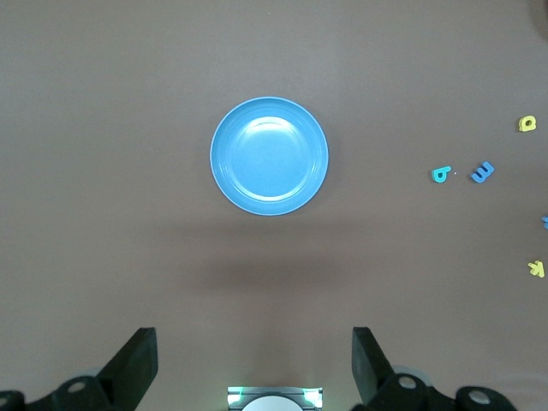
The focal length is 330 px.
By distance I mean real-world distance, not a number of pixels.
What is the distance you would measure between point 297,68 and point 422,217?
0.345 meters

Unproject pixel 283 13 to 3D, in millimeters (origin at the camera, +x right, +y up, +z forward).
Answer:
(12, 318, 534)

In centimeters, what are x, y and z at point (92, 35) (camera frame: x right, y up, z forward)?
(-30.1, 28.3, 53.6)

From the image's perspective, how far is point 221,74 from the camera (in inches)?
21.70

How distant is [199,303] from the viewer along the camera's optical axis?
24.96 inches

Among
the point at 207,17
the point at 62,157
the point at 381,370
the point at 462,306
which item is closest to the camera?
the point at 381,370

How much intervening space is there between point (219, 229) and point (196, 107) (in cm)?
21.6

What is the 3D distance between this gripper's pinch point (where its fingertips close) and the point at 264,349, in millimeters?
538

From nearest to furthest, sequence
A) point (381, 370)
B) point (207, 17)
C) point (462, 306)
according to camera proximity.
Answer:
1. point (381, 370)
2. point (207, 17)
3. point (462, 306)

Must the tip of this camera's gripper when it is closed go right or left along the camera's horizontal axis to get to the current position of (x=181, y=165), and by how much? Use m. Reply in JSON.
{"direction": "left", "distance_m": 0.157}

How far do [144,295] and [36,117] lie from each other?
364 millimetres

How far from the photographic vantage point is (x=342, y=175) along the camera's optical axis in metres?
0.589

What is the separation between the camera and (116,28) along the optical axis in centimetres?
53.4

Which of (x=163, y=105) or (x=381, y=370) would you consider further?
(x=163, y=105)

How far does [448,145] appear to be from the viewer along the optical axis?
58.2 centimetres

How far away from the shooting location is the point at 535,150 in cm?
58.6

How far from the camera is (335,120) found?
57.0cm

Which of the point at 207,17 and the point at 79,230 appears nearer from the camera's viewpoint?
the point at 207,17

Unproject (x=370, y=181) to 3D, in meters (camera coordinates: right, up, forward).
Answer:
(0.167, 0.050, 0.592)

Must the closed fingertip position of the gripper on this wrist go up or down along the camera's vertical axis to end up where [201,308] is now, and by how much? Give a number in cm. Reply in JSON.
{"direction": "down", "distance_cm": 12.9}

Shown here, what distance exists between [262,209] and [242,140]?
0.122 m

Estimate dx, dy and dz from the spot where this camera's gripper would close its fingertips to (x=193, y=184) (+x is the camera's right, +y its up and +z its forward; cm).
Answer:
(-13.6, 10.6, 42.4)

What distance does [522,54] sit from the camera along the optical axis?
0.553 metres

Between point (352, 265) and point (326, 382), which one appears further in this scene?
point (326, 382)

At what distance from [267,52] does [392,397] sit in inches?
21.64

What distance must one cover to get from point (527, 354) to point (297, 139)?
0.637 m

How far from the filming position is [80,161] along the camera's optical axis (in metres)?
0.576
